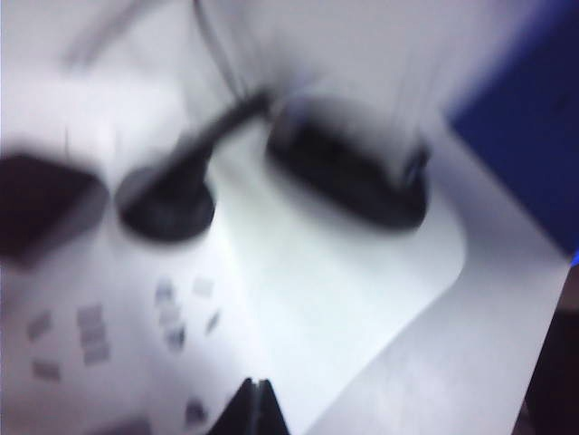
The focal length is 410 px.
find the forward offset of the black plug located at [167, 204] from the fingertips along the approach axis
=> The black plug located at [167, 204]: 2.9 in.
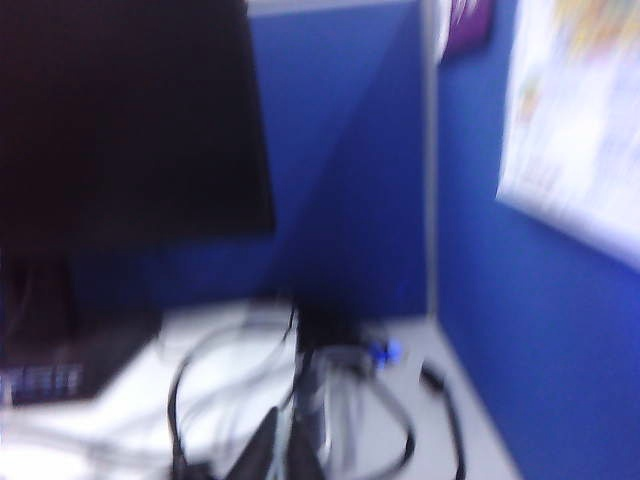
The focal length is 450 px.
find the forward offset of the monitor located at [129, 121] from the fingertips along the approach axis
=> The monitor located at [129, 121]: 15.0 in.
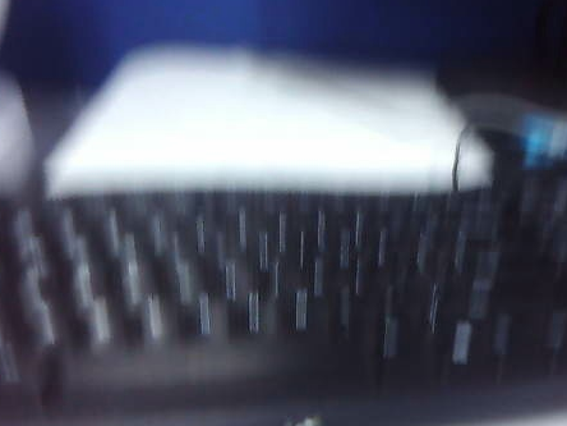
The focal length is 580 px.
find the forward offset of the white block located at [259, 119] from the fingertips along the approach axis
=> The white block located at [259, 119]: 13.3 in.
